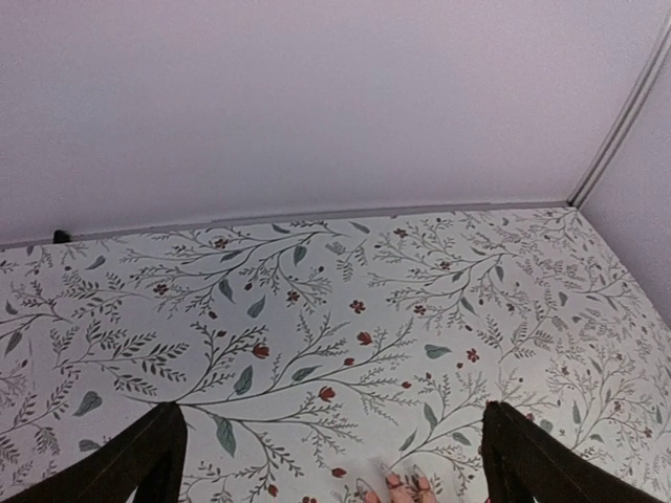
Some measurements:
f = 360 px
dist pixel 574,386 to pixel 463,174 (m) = 0.36
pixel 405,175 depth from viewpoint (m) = 0.50
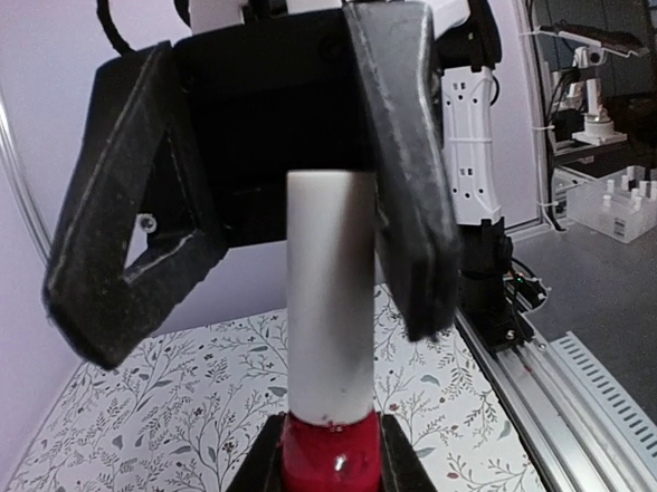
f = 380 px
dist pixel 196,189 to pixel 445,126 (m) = 0.40
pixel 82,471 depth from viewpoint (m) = 0.39
